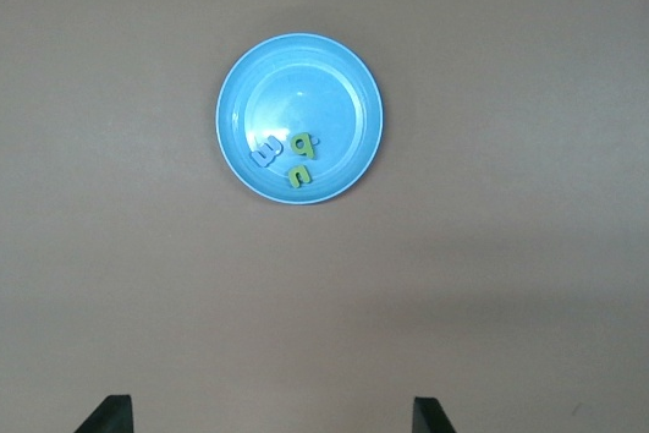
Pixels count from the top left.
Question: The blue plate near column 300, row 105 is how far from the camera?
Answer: Approx. 0.579m

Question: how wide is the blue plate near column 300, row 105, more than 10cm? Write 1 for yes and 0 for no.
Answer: 1

